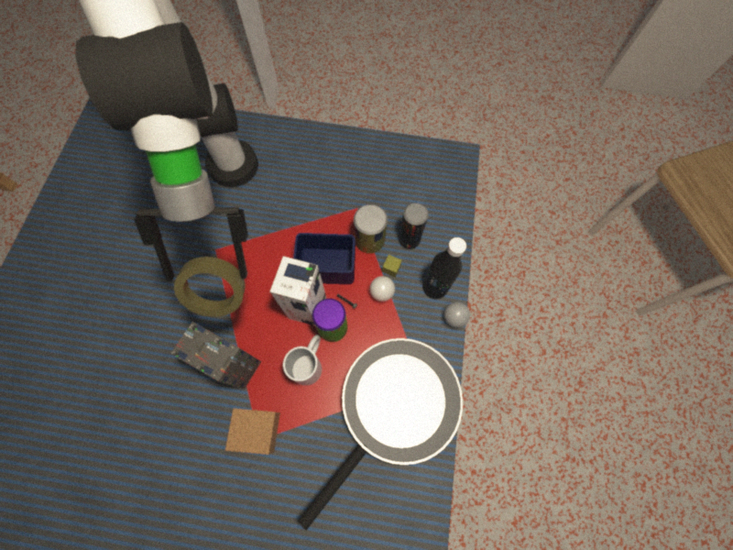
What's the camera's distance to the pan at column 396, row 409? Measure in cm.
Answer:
Approx. 83 cm
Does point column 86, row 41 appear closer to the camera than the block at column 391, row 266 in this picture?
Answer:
Yep
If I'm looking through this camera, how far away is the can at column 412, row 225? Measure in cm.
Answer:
Approx. 84 cm
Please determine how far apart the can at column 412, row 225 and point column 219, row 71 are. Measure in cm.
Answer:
Approx. 173 cm
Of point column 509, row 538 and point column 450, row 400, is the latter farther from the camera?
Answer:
Nope
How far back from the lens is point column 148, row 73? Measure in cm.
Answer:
Approx. 41 cm
